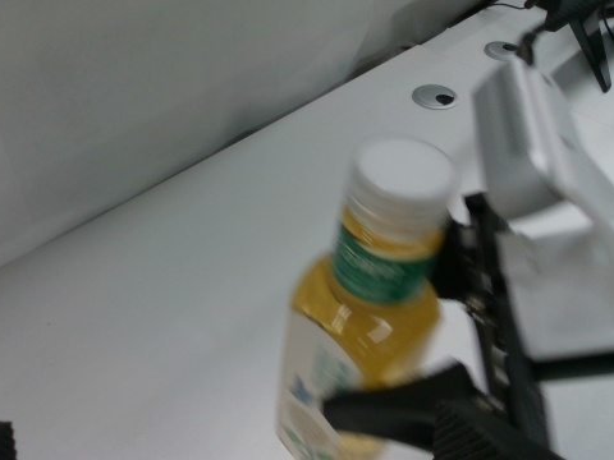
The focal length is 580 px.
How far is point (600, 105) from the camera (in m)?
0.662
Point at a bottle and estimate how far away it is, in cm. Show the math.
Location: (366, 300)
Edges: (304, 275), (431, 331)
Span in pixels = sqrt((431 - 304)^2 + (331 - 275)^2) = 139 px
Actual span: about 5.3 cm
Depth = focal length * actual span / span in pixels = 580 * 5.3 / 139 = 22.1 cm
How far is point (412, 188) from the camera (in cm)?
17.9
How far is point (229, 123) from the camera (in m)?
0.617
